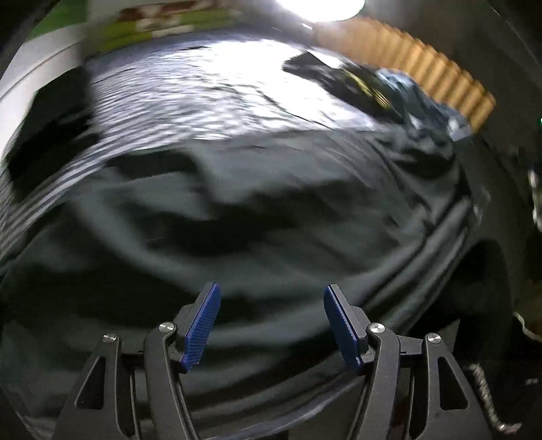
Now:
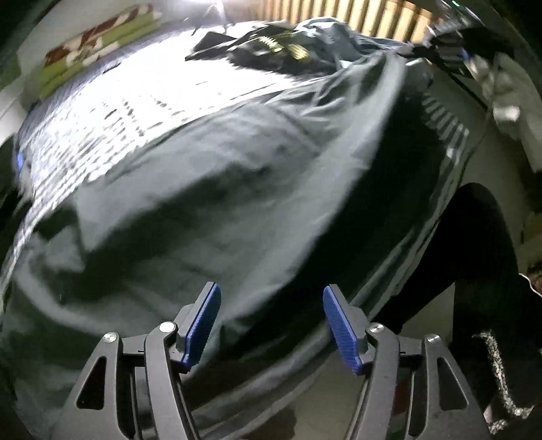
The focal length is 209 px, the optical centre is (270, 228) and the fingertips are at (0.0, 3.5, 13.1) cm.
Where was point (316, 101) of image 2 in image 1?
[399, 149]
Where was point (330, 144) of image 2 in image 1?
[408, 189]
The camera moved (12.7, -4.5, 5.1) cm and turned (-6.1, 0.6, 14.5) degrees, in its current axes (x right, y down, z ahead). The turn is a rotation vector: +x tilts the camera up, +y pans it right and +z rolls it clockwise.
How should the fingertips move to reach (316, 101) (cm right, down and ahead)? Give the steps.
In image 1: (399, 149)
Lens distortion: too large to triangulate
Depth: about 23.9 cm
Right of the camera: about 6.2 cm
Down from the camera: about -17.2 cm
From the fingertips = (right, down, depth) - fingertips = (6.2, -17.2, 23.9) - (0.0, 3.5, 13.1) = (6.2, -20.7, 10.8) cm
Between the fingers? no
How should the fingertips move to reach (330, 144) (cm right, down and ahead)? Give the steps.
In image 1: (408, 189)
Lens distortion: too large to triangulate
Depth: about 20.7 cm
Right of the camera: about 6.5 cm
Down from the camera: about -9.1 cm
From the fingertips = (right, down, depth) - fingertips = (6.5, -9.1, 20.7) - (0.0, 3.5, 13.1) = (6.5, -12.6, 7.6) cm
Between the fingers? no
